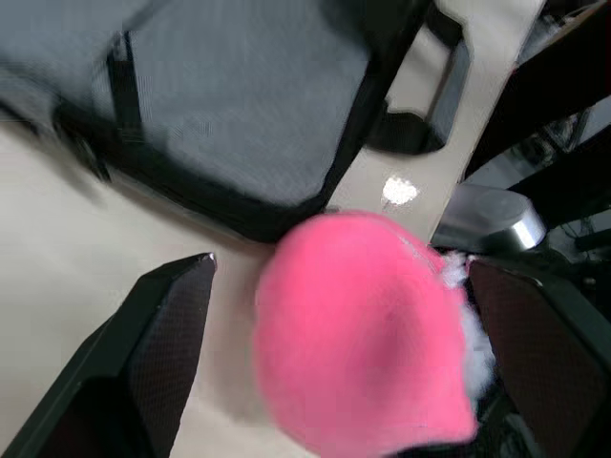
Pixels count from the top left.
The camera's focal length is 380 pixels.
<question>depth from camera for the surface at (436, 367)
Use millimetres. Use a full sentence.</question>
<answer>The picture puts the surface at (436, 367) at a depth of 100 mm.</answer>
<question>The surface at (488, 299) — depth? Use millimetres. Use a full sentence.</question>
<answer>The surface at (488, 299) has a depth from the camera of 98 mm.</answer>
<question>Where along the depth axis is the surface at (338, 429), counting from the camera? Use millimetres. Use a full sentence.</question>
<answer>From where the picture was taken, the surface at (338, 429) is about 104 mm away.</answer>
